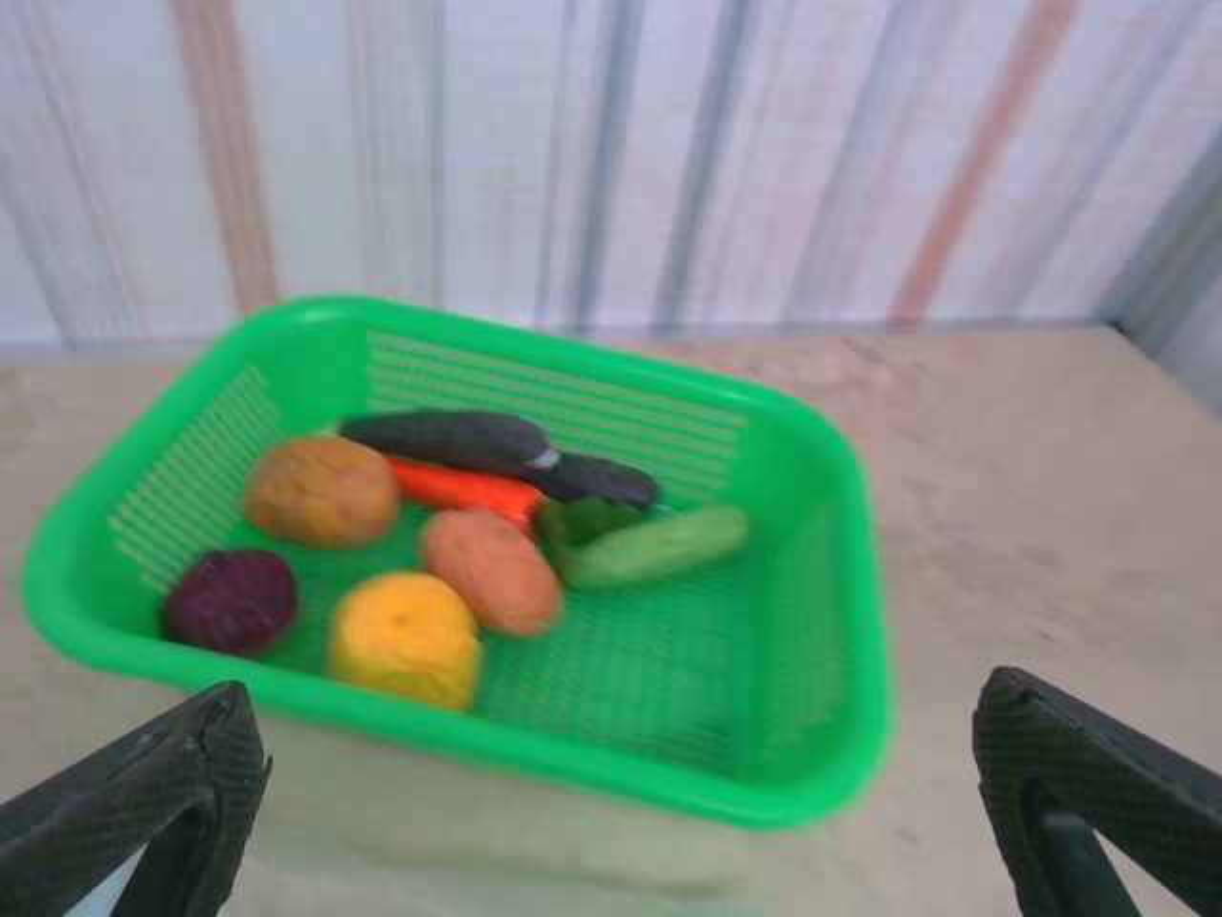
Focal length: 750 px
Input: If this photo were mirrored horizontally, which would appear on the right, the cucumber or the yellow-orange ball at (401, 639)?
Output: the yellow-orange ball
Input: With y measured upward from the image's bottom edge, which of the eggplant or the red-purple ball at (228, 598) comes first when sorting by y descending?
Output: the eggplant
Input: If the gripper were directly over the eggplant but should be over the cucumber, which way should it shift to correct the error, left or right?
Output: right
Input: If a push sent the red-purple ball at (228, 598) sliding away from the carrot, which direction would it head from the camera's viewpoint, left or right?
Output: left
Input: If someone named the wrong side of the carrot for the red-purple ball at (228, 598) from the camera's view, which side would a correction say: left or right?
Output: left
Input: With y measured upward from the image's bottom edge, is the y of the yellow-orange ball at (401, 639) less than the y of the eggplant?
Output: yes
